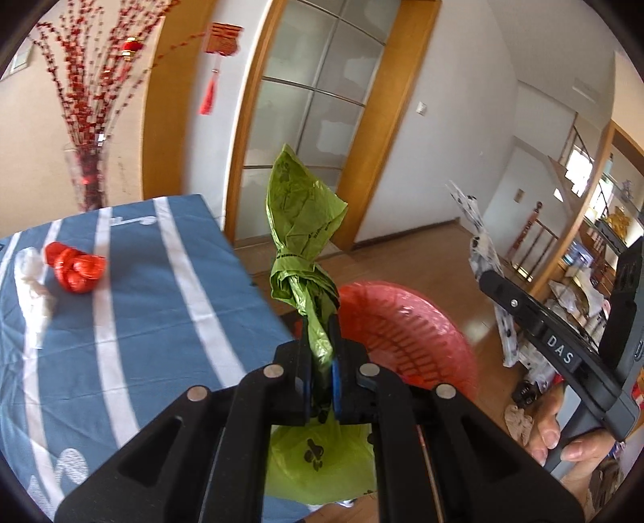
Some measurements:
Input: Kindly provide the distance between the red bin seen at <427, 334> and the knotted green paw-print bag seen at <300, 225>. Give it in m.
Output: 0.40 metres
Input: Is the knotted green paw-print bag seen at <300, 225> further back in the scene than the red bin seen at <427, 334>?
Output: no
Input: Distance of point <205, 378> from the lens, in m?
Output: 0.21 metres
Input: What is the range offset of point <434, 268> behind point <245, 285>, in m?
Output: 1.83 metres
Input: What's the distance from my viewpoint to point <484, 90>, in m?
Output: 1.71 metres
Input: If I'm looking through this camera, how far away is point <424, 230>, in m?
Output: 2.82 metres
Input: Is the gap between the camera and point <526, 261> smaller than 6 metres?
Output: yes
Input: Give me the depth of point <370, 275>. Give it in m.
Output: 1.77 metres
